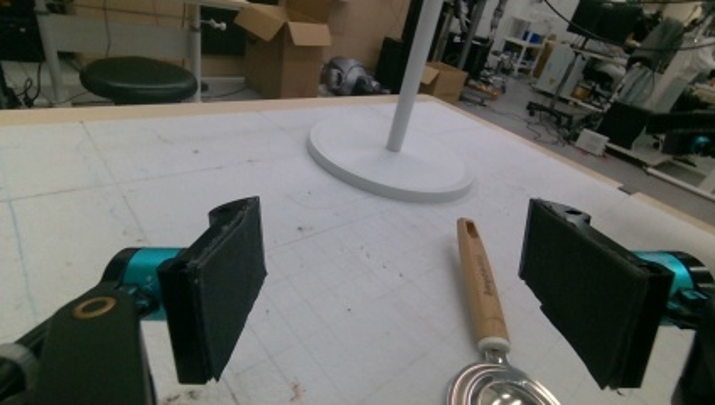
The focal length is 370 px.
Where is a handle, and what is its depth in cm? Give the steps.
Pixel: (484, 306)
Edges: (467, 288), (495, 282)
Size in the image = √((495 - 467)² + (288 - 282)²) = 29 px
Physical size ≈ 2.0 cm
Distance = focal length · physical size / size in the image = 370 · 2.0 / 29 = 25.5 cm
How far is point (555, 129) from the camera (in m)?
3.261
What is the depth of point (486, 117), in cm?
312.1
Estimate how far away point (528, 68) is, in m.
4.375
